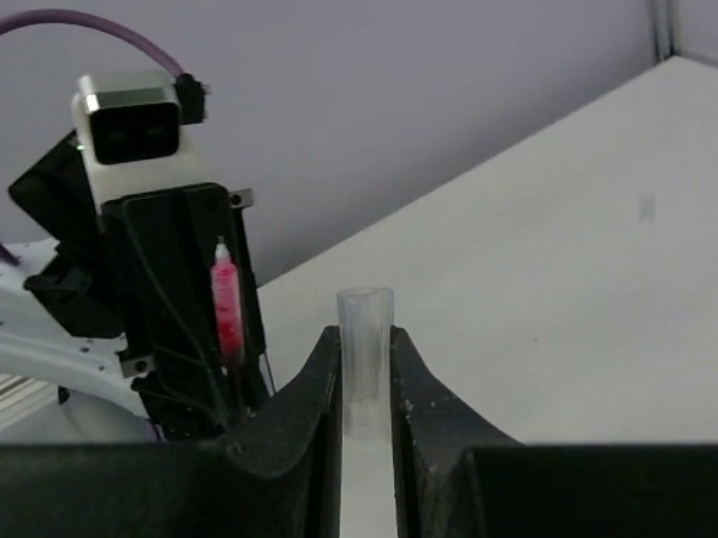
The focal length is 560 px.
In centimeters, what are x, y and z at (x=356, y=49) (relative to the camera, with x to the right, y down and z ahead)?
(-0.3, -28.2, 72.0)

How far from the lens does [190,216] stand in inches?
10.87

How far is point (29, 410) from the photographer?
2.652ft

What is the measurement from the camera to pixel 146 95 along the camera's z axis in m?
0.265

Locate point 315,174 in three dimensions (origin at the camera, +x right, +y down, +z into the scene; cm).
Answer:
(-6.1, -13.3, 79.8)

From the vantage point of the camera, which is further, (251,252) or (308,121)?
(251,252)

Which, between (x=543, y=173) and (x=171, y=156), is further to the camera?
(x=543, y=173)

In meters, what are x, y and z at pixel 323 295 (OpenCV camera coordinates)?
(-0.046, 0.034, 0.728)

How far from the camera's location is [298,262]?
2.840ft

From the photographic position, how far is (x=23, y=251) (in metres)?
0.441

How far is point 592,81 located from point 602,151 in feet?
0.662

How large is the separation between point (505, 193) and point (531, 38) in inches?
9.45

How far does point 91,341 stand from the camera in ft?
1.673

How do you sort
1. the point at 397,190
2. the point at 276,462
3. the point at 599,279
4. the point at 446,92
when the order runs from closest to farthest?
the point at 276,462
the point at 599,279
the point at 446,92
the point at 397,190

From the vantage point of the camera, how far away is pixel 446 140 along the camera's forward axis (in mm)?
828

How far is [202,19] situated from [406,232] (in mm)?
358

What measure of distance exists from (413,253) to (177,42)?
37.7cm

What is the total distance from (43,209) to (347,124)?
491 millimetres

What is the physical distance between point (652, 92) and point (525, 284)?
37.5cm

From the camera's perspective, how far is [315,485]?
0.234ft

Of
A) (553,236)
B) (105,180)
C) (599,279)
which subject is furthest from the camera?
(553,236)

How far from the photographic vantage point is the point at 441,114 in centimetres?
80.3

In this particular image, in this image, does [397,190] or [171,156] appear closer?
[171,156]
